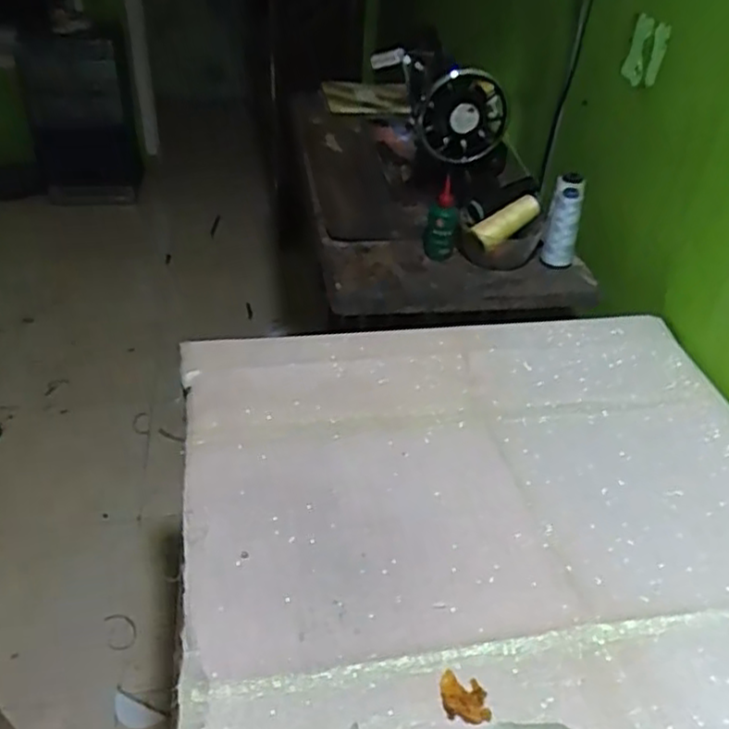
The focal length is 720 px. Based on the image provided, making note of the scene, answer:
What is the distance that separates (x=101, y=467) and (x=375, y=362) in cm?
101.2

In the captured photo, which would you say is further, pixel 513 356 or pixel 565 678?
pixel 513 356

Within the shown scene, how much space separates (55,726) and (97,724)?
69 millimetres

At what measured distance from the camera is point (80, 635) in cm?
132.2

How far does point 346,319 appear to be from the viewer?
991mm

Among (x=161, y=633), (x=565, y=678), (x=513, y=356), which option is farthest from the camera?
(x=161, y=633)

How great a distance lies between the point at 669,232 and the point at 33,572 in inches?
50.70

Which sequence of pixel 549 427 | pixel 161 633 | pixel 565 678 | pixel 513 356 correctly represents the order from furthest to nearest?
1. pixel 161 633
2. pixel 513 356
3. pixel 549 427
4. pixel 565 678

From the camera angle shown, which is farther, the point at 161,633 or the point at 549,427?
the point at 161,633

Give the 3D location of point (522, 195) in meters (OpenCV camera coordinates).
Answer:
(0.220, -0.236, 1.009)

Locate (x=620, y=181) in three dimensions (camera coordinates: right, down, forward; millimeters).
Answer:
(349, -250, 987)

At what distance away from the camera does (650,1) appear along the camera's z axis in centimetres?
89.9

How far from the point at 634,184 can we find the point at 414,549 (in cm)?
60.4

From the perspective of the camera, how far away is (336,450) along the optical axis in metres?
0.746

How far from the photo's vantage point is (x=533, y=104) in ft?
3.891

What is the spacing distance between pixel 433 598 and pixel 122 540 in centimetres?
104.0

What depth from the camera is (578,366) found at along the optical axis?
84.9cm

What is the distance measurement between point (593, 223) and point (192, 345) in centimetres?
57.8

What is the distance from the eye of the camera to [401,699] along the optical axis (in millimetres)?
534

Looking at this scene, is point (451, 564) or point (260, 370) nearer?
point (451, 564)

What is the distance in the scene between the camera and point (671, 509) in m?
0.690

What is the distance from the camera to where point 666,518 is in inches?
26.87

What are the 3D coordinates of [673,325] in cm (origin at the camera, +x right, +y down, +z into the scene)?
(37.9, -4.8, 88.8)
